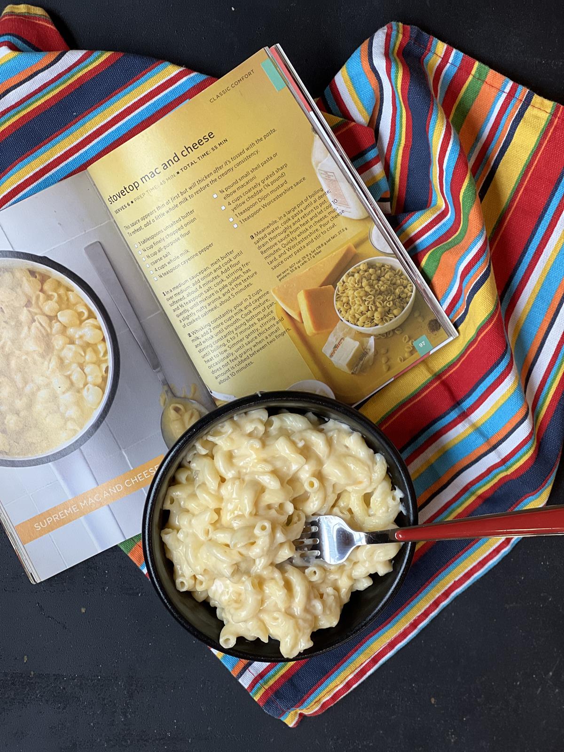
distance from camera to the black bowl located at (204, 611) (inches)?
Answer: 18.5
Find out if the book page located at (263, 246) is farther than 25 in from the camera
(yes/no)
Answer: no
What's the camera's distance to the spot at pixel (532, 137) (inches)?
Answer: 19.7
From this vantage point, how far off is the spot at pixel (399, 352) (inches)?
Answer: 19.8
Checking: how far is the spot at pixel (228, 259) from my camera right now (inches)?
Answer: 19.7
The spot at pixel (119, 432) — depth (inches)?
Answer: 19.8
